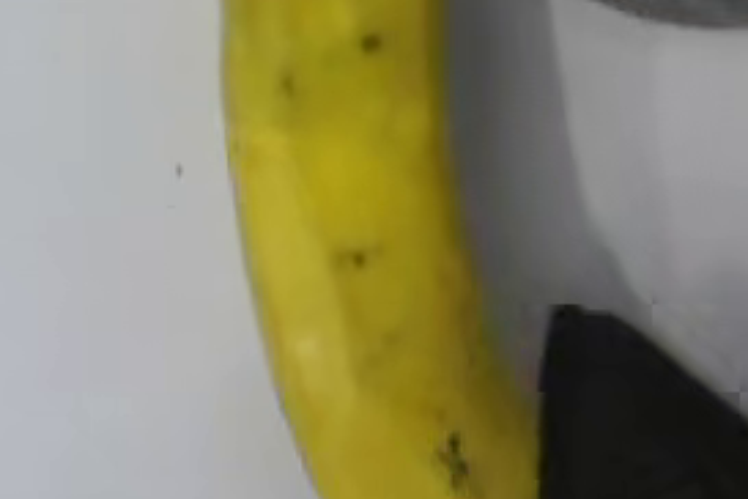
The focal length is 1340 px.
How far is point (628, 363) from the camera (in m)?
0.106
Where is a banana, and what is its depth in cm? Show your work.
Pixel: (412, 420)
Opposite edges: (228, 152), (444, 114)
Apparent size = sqrt((444 - 228)^2 + (152 - 114)^2) = 219 px
True size: about 2.9 cm
Distance = focal length * true size / apparent size = 1340 * 2.9 / 219 = 17.7 cm
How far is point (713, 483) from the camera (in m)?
0.088
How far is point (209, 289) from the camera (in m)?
0.227
